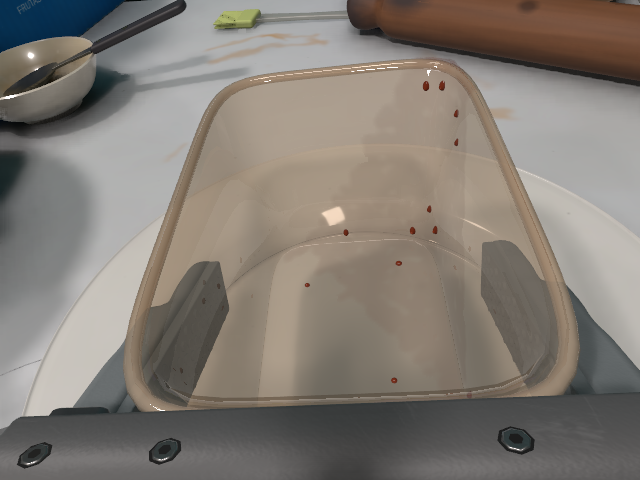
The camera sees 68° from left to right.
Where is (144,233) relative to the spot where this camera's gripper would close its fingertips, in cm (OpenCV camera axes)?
(-10.4, -1.6, 9.0)

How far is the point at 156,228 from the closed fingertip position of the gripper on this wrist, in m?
0.14

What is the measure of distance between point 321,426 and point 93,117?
1.348 ft

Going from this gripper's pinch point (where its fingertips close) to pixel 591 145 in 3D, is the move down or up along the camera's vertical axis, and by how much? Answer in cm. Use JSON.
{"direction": "up", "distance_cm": 7.2}

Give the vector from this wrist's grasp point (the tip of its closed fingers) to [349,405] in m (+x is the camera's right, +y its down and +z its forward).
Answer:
(-0.006, 0.013, -0.088)

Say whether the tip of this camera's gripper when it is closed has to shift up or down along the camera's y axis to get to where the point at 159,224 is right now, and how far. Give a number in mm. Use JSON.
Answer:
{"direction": "up", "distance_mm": 21}

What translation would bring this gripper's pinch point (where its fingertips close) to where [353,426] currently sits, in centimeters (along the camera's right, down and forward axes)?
(-0.5, 1.5, -9.3)

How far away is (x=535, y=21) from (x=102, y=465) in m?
0.39

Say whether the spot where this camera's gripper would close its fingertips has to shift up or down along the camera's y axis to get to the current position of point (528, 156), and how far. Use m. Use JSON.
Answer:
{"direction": "up", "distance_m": 0.065}

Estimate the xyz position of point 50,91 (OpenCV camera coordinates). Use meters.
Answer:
(-0.213, -0.117, 0.372)

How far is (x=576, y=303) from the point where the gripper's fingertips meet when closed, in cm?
7.1

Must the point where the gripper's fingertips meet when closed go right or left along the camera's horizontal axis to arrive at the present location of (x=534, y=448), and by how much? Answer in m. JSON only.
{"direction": "right", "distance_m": 0.019}

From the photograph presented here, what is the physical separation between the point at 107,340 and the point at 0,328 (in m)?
0.09

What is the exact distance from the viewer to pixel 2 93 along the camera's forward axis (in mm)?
426

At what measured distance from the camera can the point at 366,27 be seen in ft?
1.46

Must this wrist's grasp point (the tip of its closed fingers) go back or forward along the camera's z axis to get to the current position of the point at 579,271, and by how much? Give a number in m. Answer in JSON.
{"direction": "forward", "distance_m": 0.042}

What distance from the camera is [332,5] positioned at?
521 mm

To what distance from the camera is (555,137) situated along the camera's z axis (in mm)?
306

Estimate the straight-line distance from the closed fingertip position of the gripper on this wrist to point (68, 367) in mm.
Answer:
129

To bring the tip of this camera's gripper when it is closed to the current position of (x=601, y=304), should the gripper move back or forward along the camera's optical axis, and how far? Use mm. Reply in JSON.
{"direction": "forward", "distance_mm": 30}
